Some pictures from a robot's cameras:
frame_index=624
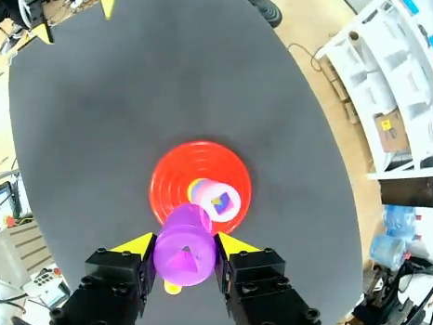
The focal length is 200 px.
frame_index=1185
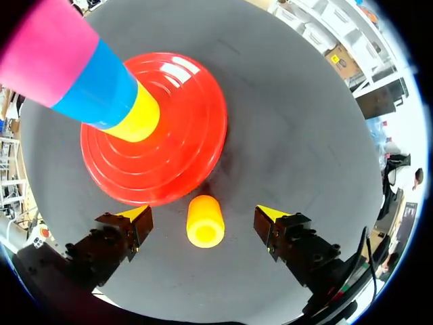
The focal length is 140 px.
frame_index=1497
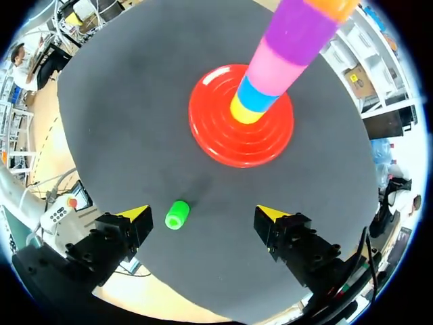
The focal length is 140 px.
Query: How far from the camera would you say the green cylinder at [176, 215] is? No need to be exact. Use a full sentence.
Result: The camera is separated from the green cylinder at [176, 215] by 0.17 meters.
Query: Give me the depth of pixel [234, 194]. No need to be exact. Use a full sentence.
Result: The picture puts pixel [234, 194] at a depth of 0.22 meters.
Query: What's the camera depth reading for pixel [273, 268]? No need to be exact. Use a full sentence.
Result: The estimated depth of pixel [273, 268] from the camera is 0.21 meters.
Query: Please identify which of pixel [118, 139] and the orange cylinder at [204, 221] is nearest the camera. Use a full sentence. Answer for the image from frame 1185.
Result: Comparing pixel [118, 139] and the orange cylinder at [204, 221], the smaller distance from the camera belongs to the orange cylinder at [204, 221].
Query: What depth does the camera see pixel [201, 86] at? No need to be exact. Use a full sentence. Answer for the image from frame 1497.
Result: Measured from the camera, pixel [201, 86] is 0.20 meters away.
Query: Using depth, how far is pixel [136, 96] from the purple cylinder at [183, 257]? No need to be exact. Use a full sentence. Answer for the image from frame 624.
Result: The distance from pixel [136, 96] to the purple cylinder at [183, 257] is 0.32 meters.
